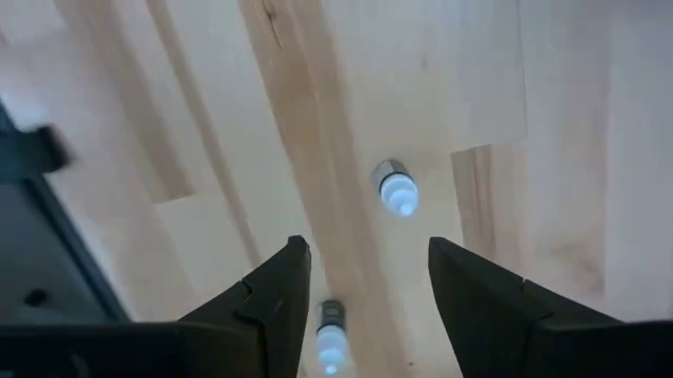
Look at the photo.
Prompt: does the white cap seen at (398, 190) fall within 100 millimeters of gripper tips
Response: Yes

